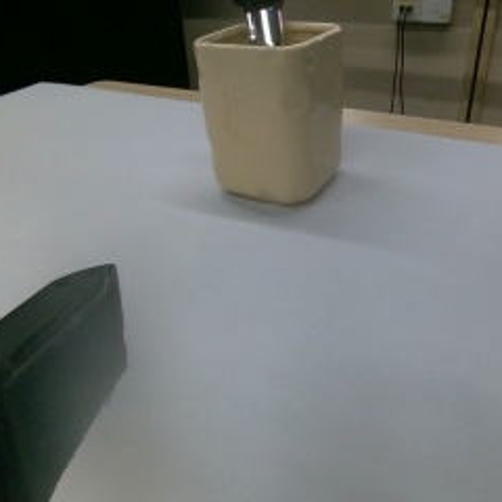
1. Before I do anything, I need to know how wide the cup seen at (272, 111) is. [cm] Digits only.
9.8
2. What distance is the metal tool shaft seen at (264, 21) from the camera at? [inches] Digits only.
12.5
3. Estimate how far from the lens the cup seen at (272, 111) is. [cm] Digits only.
28.3
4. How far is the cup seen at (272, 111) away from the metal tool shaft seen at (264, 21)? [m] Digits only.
0.082
